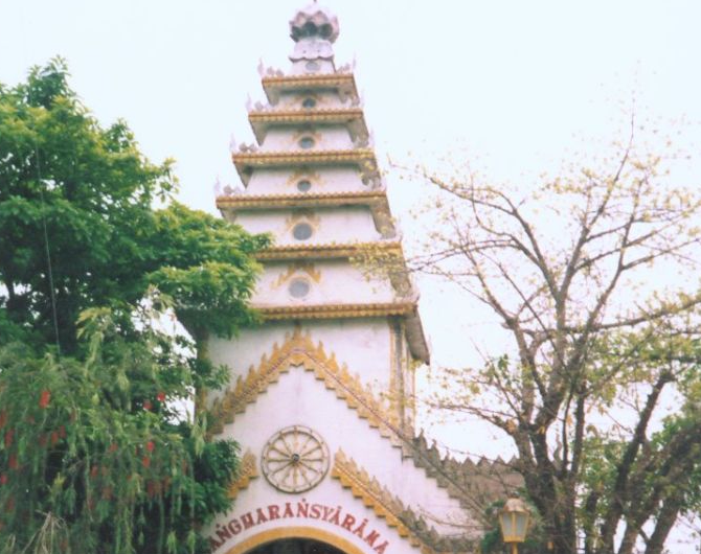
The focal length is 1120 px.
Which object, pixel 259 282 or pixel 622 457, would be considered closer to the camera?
pixel 622 457

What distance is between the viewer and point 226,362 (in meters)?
22.1

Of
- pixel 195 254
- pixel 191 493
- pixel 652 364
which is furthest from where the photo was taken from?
pixel 195 254

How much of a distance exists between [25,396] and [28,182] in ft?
16.1

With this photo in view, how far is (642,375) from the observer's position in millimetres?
13717

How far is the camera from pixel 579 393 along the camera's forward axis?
45.5ft

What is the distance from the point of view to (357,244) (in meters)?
22.2

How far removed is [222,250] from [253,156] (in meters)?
4.98

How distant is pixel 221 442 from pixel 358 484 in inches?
98.7

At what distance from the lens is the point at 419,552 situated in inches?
744

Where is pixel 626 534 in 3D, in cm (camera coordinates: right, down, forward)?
(346, 324, 1412)

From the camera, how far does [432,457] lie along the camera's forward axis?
66.2 ft

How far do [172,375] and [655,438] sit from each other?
28.7 feet

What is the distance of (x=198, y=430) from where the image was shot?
16.1 metres

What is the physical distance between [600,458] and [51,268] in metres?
9.14

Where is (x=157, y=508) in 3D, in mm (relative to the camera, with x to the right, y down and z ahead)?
(-3105, 3728, 18069)

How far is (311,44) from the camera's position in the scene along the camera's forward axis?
27816mm

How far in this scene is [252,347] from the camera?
73.2 ft

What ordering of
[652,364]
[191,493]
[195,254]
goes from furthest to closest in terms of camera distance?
[195,254], [191,493], [652,364]

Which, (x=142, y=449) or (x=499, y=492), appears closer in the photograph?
(x=142, y=449)

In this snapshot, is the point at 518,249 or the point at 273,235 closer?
the point at 518,249

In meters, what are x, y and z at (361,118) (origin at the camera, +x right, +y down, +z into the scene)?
(0.25, -3.62, 25.64)

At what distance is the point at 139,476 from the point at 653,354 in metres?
6.63
